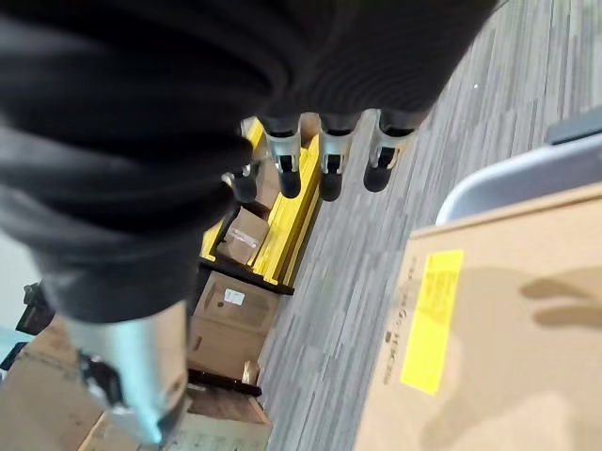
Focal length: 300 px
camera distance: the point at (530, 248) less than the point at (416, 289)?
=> yes
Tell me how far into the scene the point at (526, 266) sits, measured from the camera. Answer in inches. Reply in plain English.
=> 7.8 in or so.
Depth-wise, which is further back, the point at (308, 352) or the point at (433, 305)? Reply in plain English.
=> The more distant is the point at (308, 352).
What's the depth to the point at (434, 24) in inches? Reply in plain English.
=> Approximately 2.7 in.
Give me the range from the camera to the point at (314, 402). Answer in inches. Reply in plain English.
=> 45.4 in or so.
